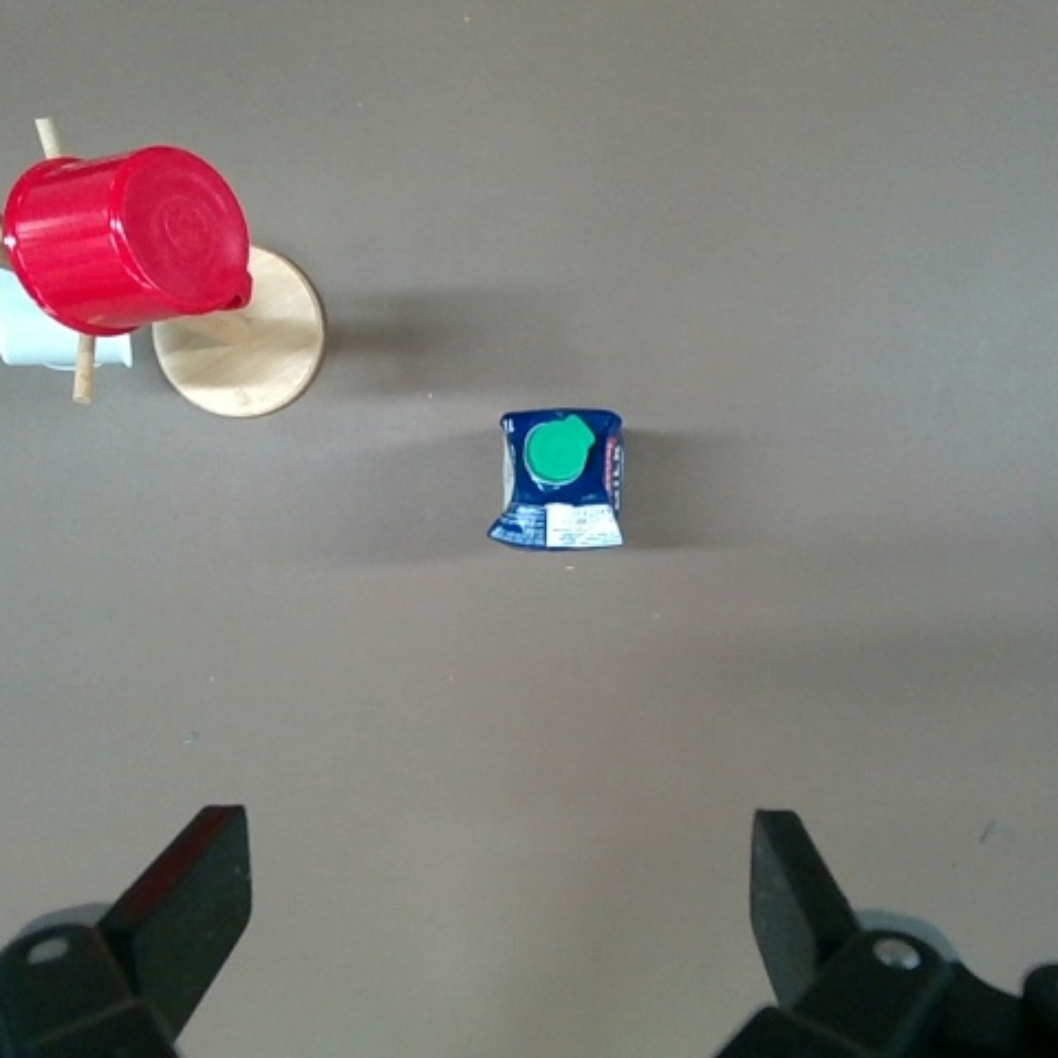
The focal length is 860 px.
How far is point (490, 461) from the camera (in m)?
0.641
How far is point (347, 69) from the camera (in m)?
0.612
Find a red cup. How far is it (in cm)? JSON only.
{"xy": [122, 243], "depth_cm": 33.7}
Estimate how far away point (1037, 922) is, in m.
0.671
